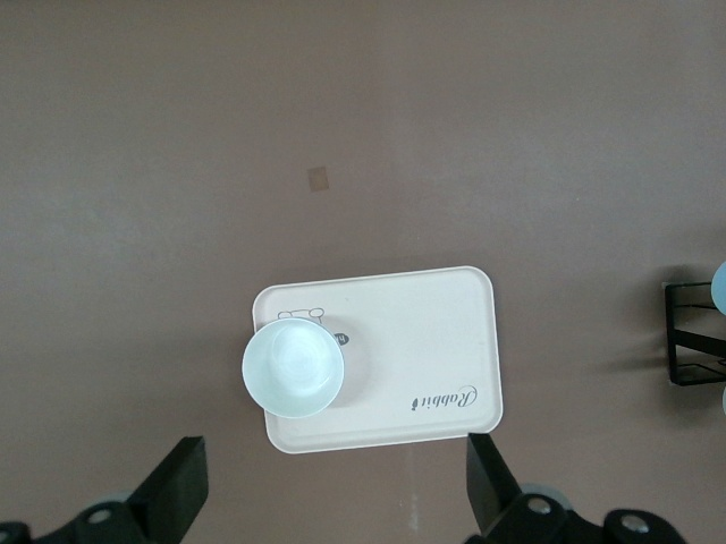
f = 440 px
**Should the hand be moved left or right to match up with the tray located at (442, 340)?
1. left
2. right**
2. right

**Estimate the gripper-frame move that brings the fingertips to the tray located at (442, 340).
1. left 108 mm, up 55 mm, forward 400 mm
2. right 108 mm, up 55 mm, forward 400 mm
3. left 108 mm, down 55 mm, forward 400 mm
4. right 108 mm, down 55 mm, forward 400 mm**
4. right 108 mm, down 55 mm, forward 400 mm

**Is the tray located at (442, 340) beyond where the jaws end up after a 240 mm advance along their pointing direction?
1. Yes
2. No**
1. Yes

